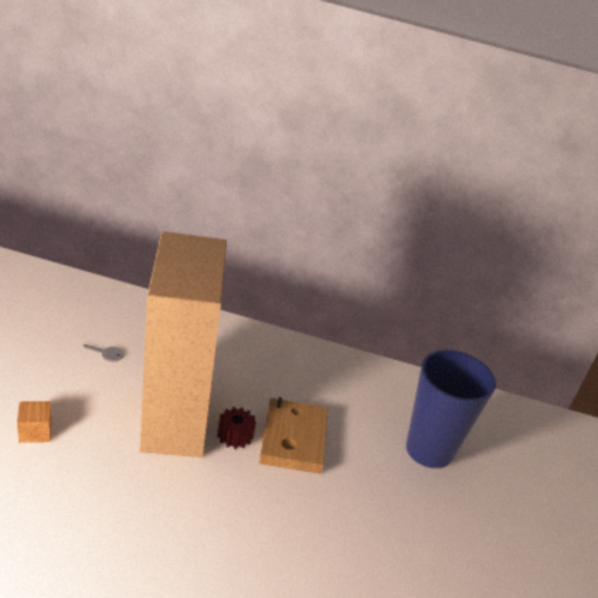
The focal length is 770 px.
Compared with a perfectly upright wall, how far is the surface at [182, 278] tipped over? 90 degrees
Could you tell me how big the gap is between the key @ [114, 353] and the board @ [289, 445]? 17.1 cm
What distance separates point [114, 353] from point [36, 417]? 14.2 cm
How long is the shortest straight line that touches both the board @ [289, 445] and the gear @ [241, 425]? 1.0 cm
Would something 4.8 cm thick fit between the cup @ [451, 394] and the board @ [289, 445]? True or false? true
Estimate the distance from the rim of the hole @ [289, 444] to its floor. 1.0 cm
